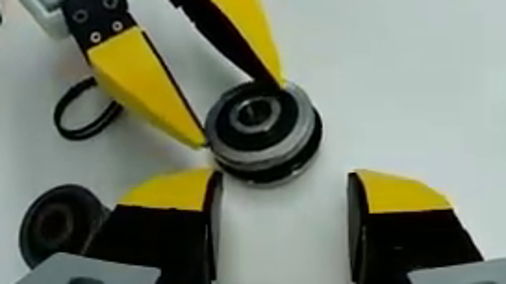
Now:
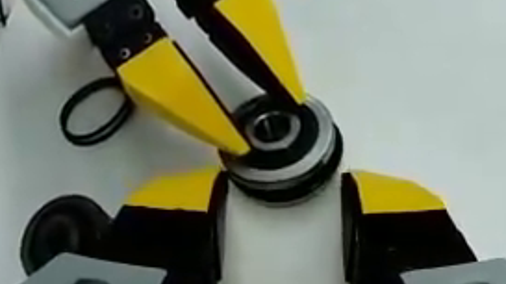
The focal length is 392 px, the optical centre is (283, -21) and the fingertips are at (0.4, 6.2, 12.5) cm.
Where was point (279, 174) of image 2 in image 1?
[260, 156]
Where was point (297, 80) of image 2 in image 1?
[278, 66]
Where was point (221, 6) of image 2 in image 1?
out of view
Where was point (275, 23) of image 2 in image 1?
[258, 11]
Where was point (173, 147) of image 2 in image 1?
[163, 138]
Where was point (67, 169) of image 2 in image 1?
[62, 163]
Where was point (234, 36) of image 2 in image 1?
[222, 23]
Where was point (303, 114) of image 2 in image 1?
[283, 98]
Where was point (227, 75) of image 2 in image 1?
[212, 62]
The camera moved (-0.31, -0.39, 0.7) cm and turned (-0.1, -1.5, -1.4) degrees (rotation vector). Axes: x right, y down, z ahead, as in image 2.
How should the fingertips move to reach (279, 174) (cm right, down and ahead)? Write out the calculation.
In image 1: (260, 156)
Lens distortion: too large to triangulate
Depth by eye ≈ 11.4 cm
Right of the camera ≈ -0.1 cm
Down from the camera ≈ 6.2 cm
Offset = (right, down, depth) − fingertips = (-0.1, 6.2, 11.4) − (0.4, 6.2, 12.5) = (-0.5, 0.0, -1.1) cm
Between the fingers? yes
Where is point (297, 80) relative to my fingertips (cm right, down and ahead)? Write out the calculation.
In image 1: (278, 66)
Lens distortion: small
Corrected for the turn = (278, 66) rotated by (0.1, 1.5, 1.4) degrees = (286, 65)
Shift in y = 65 − 80 = -15 px
Pixels from centre = 65 − (-21) = 86 px
Depth = (focal length × move down − pixels from centre × move ahead) / shift = (392 × (-0.39) − 86 × 0.7) / (-15) = (-152.88 − 60.2) / (-15) = -213.08 / (-15) = 14.2 cm
Right of the camera = (x − centre x) × depth / focal length = (297 − 283) × 14.2 / 392 = 0.5 cm
Down from the camera = (y − centre y) × depth / focal length = (80 − (-21)) × 14.2 / 392 = 3.7 cm
Offset = (right, down, depth) − fingertips = (0.5, 3.7, 14.2) − (0.4, 6.2, 12.5) = (0.1, -2.5, 1.7) cm
Between the fingers? no
